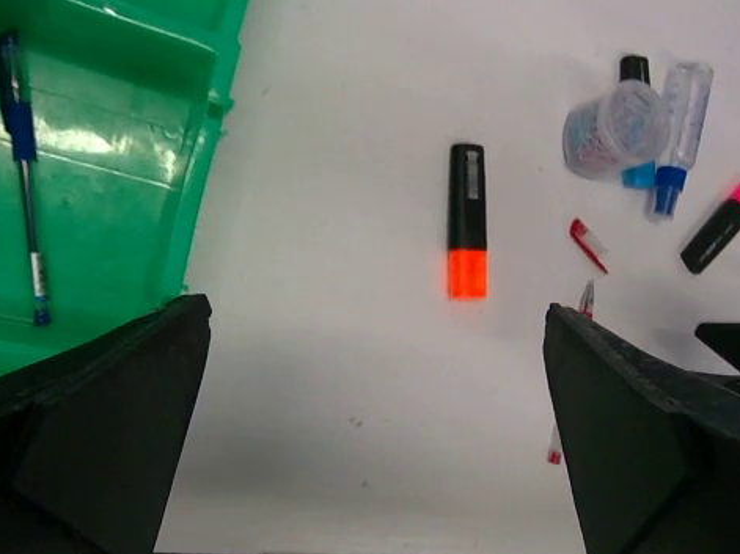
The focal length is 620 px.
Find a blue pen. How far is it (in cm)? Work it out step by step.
Pixel: (8, 61)
Edges: (5, 34), (46, 323)
Apparent size = √((46 − 5)² + (323 − 34)²) = 292 px
Actual size ≈ 14.4 cm
Depth = focal length × actual size / apparent size = 620 × 14.4 / 292 = 30.6 cm
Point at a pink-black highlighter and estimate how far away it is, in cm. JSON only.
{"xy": [734, 214], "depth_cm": 51.7}
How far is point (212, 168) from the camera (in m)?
0.359
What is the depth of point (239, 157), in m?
0.365
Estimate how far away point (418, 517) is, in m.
0.405
